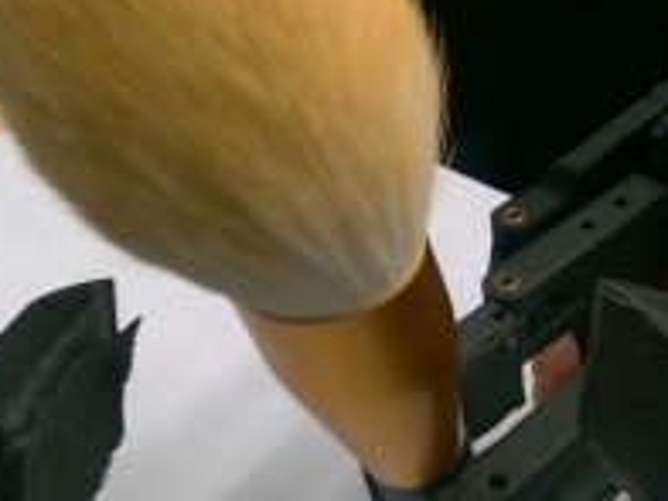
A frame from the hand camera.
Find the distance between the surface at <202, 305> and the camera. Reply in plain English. Around 35.3 centimetres.
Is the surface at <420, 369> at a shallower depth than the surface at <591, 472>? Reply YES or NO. YES
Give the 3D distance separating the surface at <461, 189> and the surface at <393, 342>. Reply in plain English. I'd say 47.2 centimetres.
